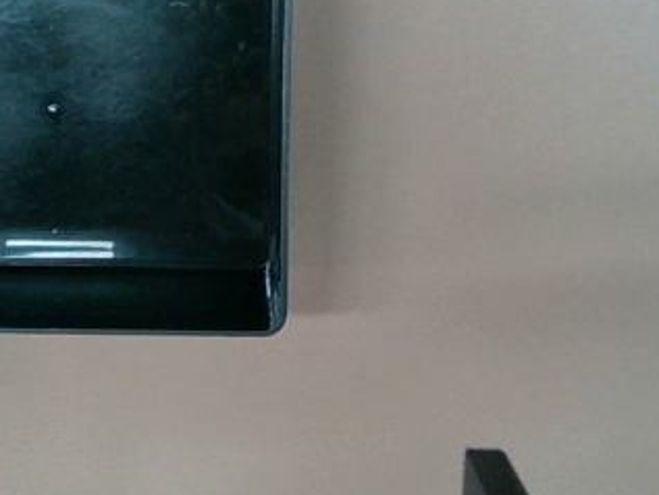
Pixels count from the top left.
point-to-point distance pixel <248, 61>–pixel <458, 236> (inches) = 7.6
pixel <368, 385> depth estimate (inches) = 23.9
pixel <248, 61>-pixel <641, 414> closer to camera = pixel <248, 61>
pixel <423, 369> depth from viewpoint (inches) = 23.9
